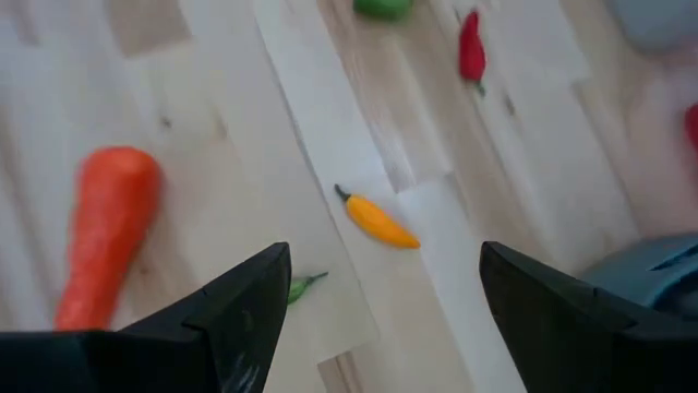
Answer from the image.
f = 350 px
Q1. quick check: point [514, 152] or point [135, 295] closer to cam?
A) point [514, 152]
B) point [135, 295]
A1. B

Q2. the depth at point [658, 192]?
A) 0.090 metres
B) 0.151 metres
C) 0.426 metres
D) 0.254 metres
A2. D

Q3. Compare the depth of point [356, 131] and point [648, 297]; which is closer to the camera?
A) point [648, 297]
B) point [356, 131]
A3. A

Q4. What's the depth of point [522, 342] in this frame?
A) 0.177 metres
B) 0.041 metres
C) 0.085 metres
A4. C

